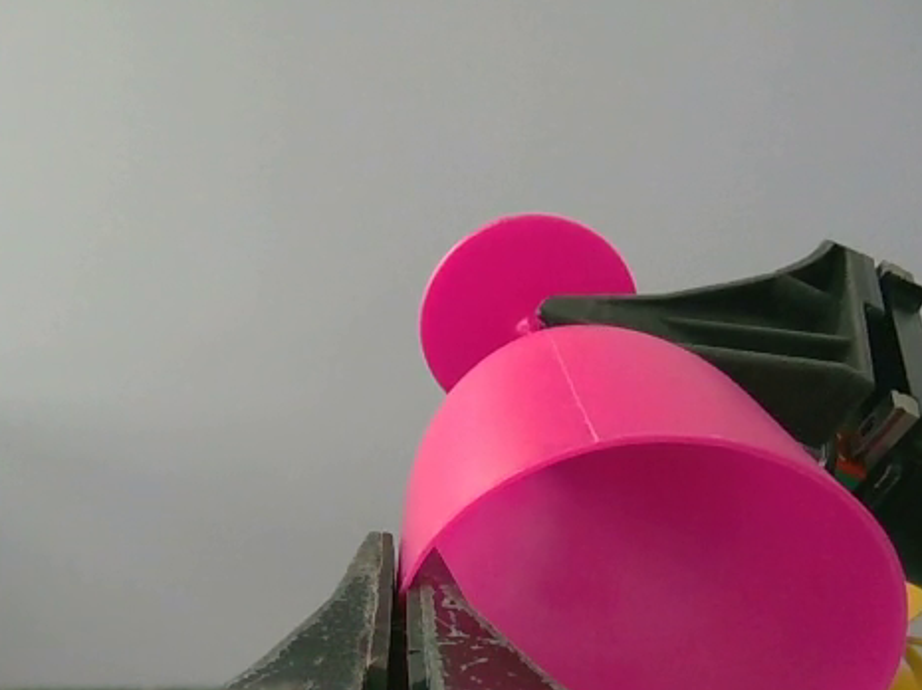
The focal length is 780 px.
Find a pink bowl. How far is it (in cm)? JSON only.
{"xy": [609, 498], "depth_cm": 18.1}
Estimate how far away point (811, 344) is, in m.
0.187
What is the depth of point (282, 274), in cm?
73.1
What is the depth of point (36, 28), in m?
0.731
